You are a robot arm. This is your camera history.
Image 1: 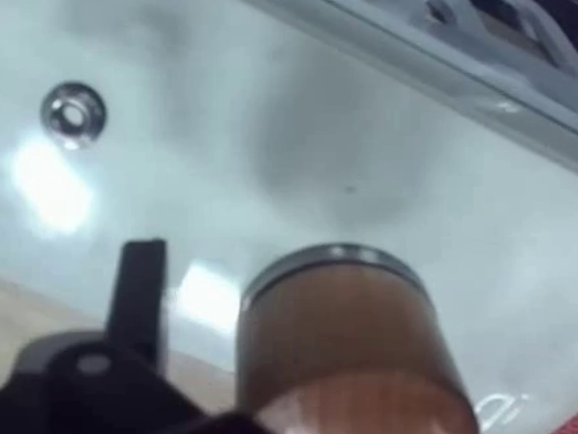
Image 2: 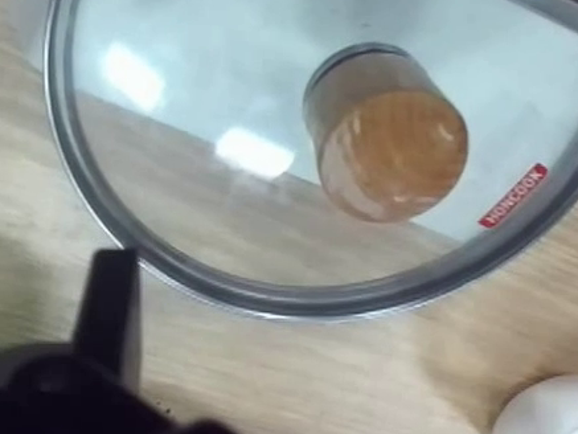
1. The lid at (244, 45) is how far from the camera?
11.0 inches
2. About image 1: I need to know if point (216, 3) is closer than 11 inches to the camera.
yes
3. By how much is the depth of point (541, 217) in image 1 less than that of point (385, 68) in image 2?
1.5 inches
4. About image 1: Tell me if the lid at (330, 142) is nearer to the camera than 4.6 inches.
no
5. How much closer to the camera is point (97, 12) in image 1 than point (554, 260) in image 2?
9.7 inches
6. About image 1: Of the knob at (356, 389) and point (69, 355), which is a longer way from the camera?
the knob at (356, 389)
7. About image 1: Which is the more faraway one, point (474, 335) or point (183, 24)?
point (474, 335)
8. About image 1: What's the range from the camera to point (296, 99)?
7.3 inches
